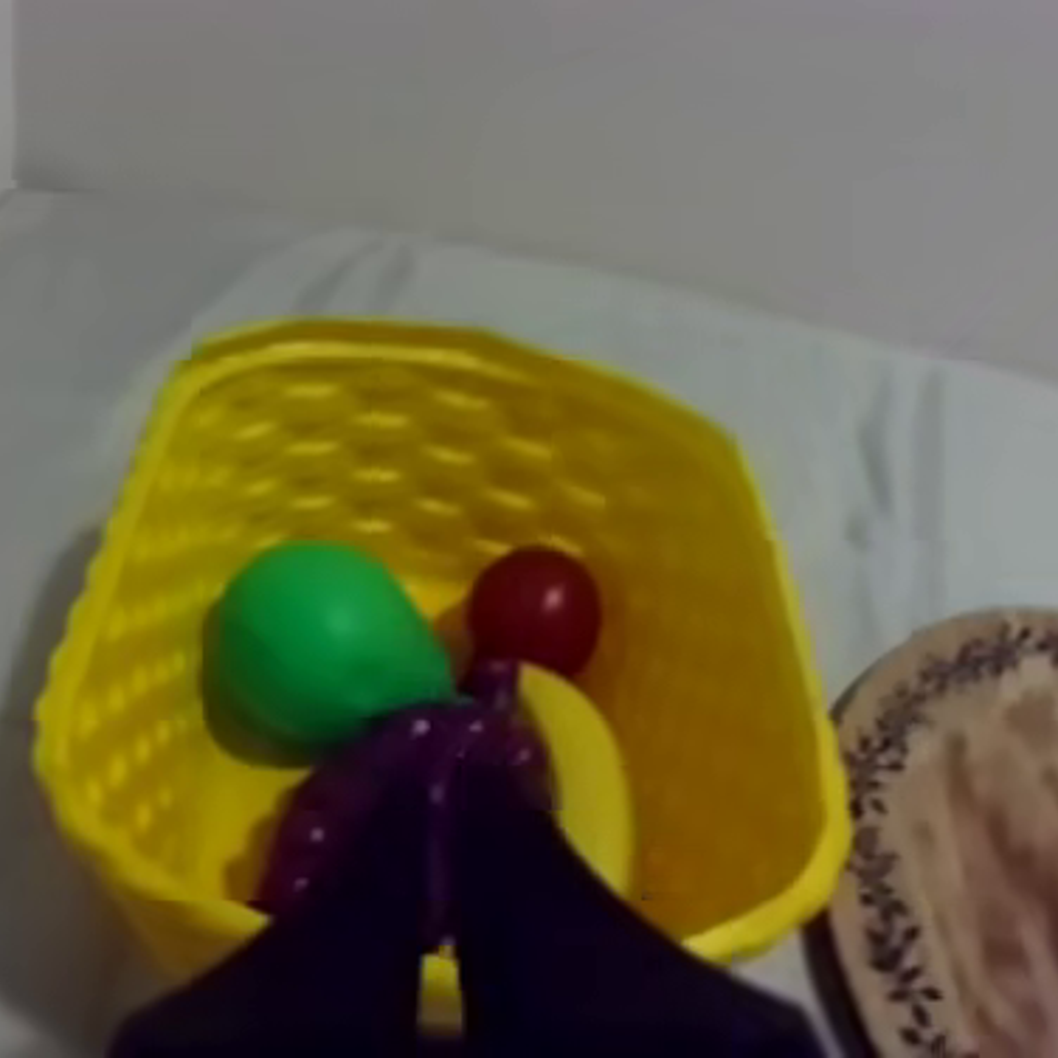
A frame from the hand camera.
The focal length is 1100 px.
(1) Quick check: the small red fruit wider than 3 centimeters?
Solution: Yes.
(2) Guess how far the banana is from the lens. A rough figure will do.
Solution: 33 centimeters.
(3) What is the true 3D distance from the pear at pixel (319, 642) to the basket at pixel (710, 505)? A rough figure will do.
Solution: 13 centimeters.
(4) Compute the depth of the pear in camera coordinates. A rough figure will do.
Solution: 33 centimeters.
